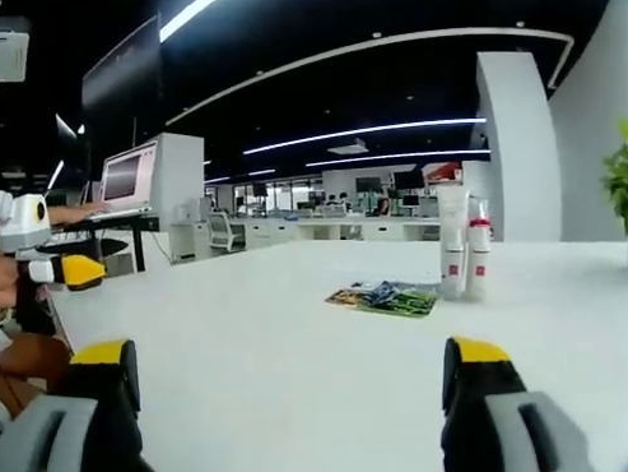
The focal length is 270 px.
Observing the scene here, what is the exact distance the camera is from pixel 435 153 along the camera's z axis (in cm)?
473.5

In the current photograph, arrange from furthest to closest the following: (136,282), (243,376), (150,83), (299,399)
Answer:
1. (150,83)
2. (136,282)
3. (243,376)
4. (299,399)

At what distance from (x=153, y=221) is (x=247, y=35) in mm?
3322

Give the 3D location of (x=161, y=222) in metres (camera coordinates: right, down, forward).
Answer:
(-2.540, -0.209, 3.956)

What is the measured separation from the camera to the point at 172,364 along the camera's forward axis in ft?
0.77

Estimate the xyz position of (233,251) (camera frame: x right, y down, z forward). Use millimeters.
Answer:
(-1076, 219, 3496)

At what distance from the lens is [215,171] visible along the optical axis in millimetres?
5220

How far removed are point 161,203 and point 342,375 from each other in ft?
15.08

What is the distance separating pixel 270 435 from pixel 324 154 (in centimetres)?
514.8

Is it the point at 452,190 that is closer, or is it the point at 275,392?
the point at 275,392

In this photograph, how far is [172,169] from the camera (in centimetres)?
415.5

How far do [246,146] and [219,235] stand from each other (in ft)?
7.70

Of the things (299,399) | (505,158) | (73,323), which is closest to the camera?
(299,399)

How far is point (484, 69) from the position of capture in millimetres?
2015

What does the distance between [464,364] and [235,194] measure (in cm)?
538.0

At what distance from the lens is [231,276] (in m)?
0.63

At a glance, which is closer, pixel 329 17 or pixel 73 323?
pixel 73 323

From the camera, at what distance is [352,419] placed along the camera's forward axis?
6.70 inches

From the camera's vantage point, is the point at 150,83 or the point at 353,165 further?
the point at 353,165

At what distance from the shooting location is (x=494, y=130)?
2.21 m

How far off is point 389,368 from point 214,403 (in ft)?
0.55

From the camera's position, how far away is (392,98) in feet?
12.00

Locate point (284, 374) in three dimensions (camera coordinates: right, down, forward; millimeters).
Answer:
(-26, 135, 236)
